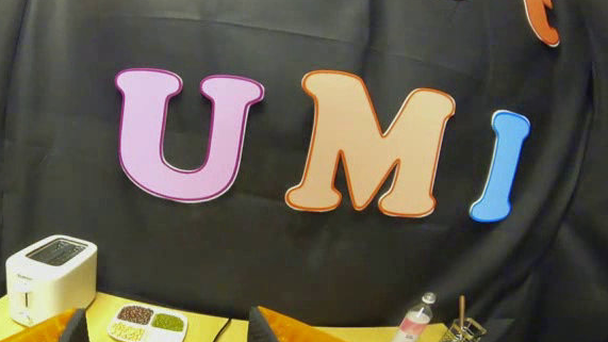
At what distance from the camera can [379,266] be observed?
0.77 meters

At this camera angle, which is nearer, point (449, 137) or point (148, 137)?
point (148, 137)

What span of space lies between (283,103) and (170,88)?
0.745ft

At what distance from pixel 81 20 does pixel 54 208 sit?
0.51 metres

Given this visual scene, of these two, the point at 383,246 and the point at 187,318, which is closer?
the point at 187,318

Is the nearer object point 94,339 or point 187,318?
point 94,339

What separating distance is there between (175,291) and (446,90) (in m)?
0.80

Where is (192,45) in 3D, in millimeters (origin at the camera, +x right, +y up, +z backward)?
(-210, 293, -623)

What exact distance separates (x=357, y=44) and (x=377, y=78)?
0.09 meters

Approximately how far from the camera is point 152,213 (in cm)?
65.4

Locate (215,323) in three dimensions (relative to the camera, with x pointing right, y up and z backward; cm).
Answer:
(-16.8, -38.9, -67.9)

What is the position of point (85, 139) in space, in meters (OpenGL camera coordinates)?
(-0.459, 0.079, -0.613)

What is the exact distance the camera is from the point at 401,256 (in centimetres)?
76.6

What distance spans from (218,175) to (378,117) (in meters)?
0.35

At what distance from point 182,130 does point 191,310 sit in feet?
1.56

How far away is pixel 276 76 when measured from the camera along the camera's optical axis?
651mm

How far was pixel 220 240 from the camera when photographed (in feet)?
2.25

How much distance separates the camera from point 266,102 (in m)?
0.65

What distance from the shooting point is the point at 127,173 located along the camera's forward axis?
2.080ft

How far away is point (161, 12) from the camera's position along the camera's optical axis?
1.992 feet

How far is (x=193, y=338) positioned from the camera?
1.967ft
